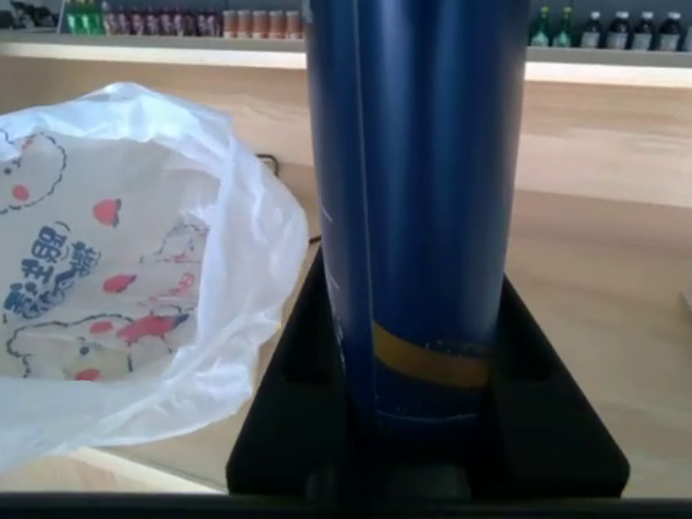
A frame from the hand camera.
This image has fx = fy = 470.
please estimate depth for the surface at x=227, y=59
Give it in centimeters. Estimated at 53.3 cm.
Give me the range from the camera to the surface at x=131, y=55. Give it in centimeters. Close to 56.4 cm.
distance camera the surface at x=23, y=254
Give it in centimeters. It's about 41.7 cm away.
camera to the surface at x=254, y=82 longer than camera to the surface at x=590, y=203? (Y/N) Y
Estimate the distance that separates the surface at x=254, y=82 and the surface at x=131, y=55. Give it in centimeters. About 15.3 cm, straight-line.
